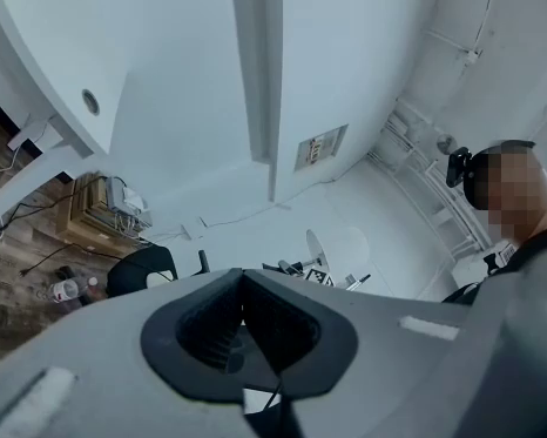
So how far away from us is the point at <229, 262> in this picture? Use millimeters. The depth is 1757 millimeters.
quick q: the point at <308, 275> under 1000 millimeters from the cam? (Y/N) Y
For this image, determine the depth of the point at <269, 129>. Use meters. About 1.154 meters.
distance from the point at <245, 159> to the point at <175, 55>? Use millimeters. Somewhere around 883 millimeters.
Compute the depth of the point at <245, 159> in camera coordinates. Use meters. Depth: 1.312 meters.
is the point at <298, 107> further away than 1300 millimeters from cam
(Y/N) N
